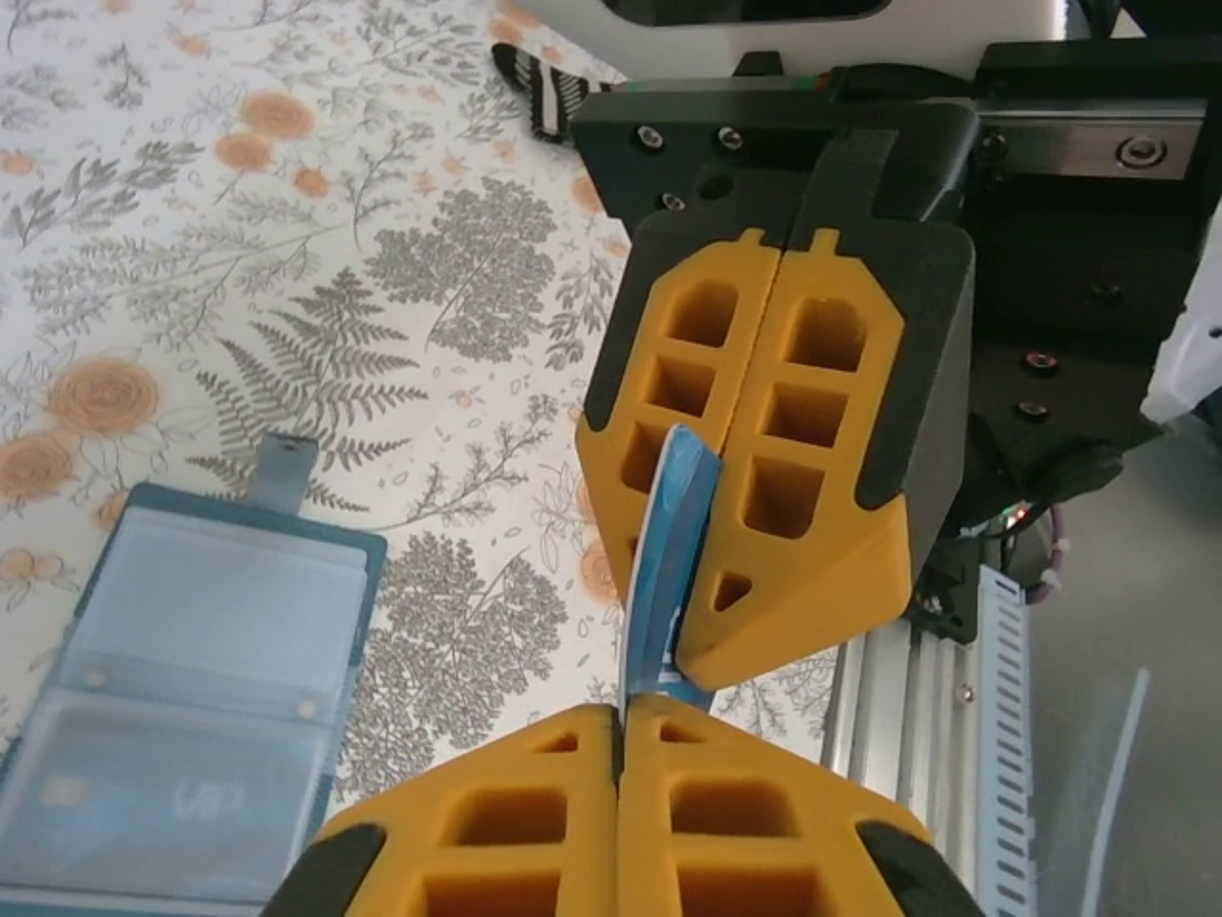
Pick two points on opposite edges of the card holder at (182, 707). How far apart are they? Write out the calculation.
True size ≈ 10.2 cm
Opposite edges: (58, 657), (345, 722)
Size in the image = √((345 - 58)² + (722 - 657)²) = 294 px
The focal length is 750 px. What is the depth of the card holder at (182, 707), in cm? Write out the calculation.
Depth = focal length × true size / size in the image = 750 × 10.2 / 294 = 26.0 cm
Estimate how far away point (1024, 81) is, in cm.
10.9
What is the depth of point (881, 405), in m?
0.099
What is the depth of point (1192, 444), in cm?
68.4
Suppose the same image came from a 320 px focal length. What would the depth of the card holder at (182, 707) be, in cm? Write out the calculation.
Depth = focal length × true size / size in the image = 320 × 10.2 / 294 = 11.1 cm
